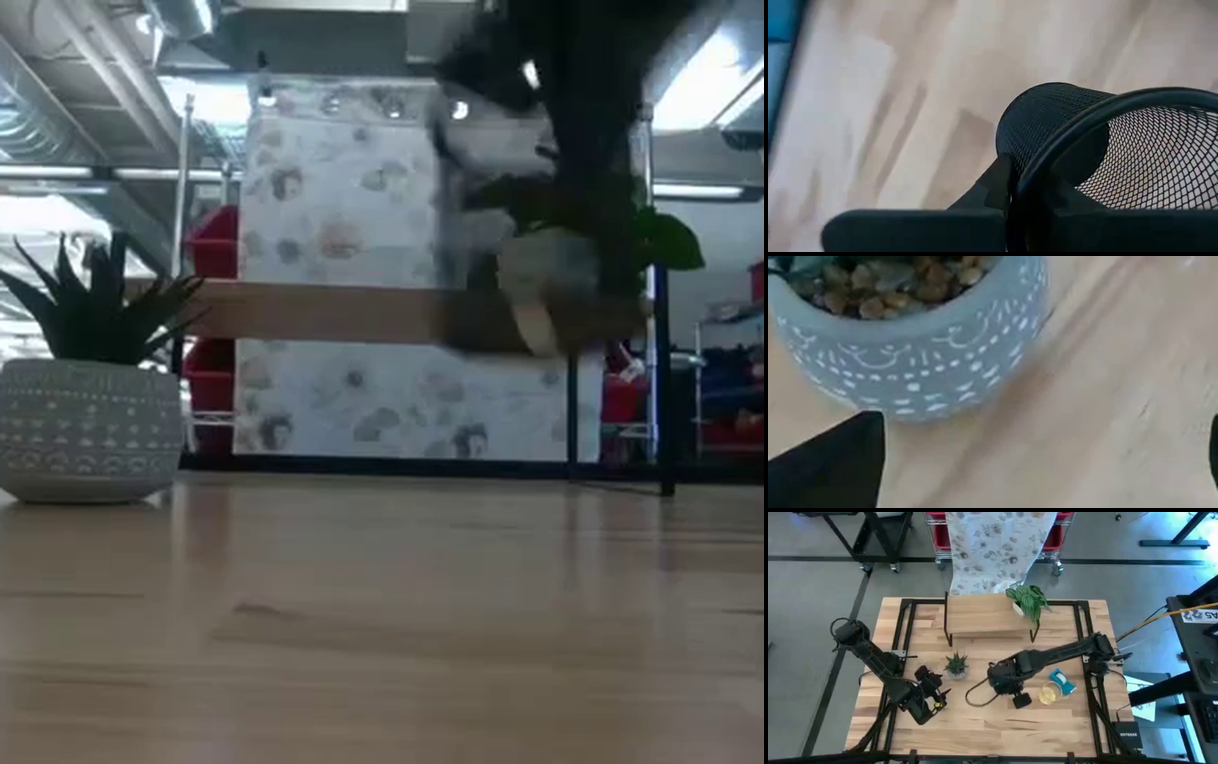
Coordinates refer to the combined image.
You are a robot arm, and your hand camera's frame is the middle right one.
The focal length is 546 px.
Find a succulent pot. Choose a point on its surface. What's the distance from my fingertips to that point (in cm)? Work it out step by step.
Where the fingertips would meet: at (1031, 433), depth: about 11.0 cm
Succulent pot: at (906, 323), depth: about 14.8 cm
Ahead = object depth - fingertip depth = 14.8 - 11.0 = 3.8 cm
Right of the fingertips: about -3.0 cm
Down from the fingertips: about -2.3 cm
Straight-line distance = sqrt(ahead^2 + right^2 + down^2) = sqrt(3.8^2 + (-3.0)^2 + (-2.3)^2) = 5.4 cm
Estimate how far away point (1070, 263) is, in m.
0.23
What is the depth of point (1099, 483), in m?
0.19
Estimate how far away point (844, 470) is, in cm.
9.1
